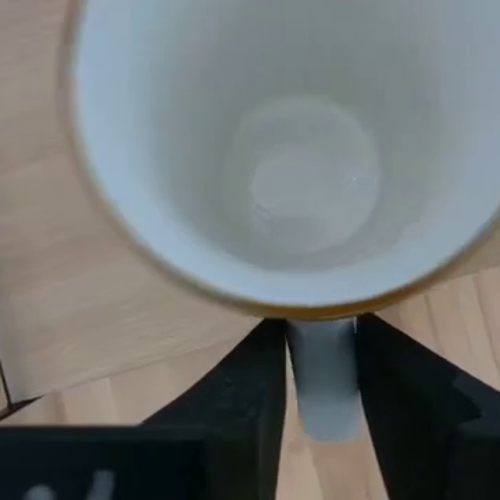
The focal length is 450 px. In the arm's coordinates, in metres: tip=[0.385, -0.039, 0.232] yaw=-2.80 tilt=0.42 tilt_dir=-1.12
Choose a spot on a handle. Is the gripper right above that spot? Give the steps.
Handle: pixel (321, 339)
Where the gripper would land: (327, 327)
Gap right in the picture ≈ -0.002 m
Gap up in the picture ≈ -0.002 m
Picture right, in the arm's axes = (cos(yaw), sin(yaw)) = (cos(-2.80), sin(-2.80)) = (-0.942, -0.335)
Picture up, in the arm's axes = (-sin(yaw), cos(yaw)) = (0.335, -0.942)
Move = gap right * picture right + gap up * picture up = -0.002 * (-0.942, -0.335) + (-0.002) * (0.335, -0.942) = (0.001, 0.003) m
Target = tip + move = (0.385, -0.039) + (0.001, 0.003) = (0.386, -0.036) m
Length of the move = sqrt(0.001^2 + 0.003^2) = 0.003 m
Lined up (within 0.02 m)? 0.003 < 0.02, so yes
